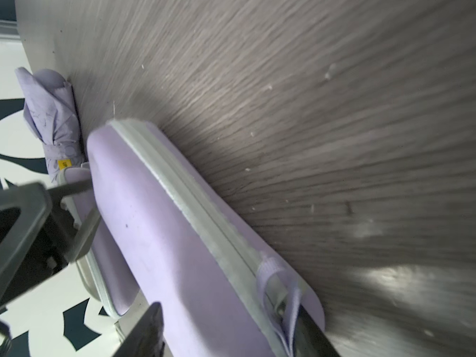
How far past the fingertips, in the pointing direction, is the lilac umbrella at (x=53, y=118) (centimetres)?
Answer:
Depth-wise, along the approach, the lilac umbrella at (x=53, y=118) lies in front of the fingers by 25.0 cm.
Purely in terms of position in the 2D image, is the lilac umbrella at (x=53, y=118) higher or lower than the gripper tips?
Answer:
In the 2D image, the lilac umbrella at (x=53, y=118) appears higher than the gripper tips.
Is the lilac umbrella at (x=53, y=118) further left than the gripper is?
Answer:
Yep
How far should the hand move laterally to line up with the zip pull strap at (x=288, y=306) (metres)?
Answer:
The left/right displacement of the zip pull strap at (x=288, y=306) relative to the tool tip is 0.019 m right.
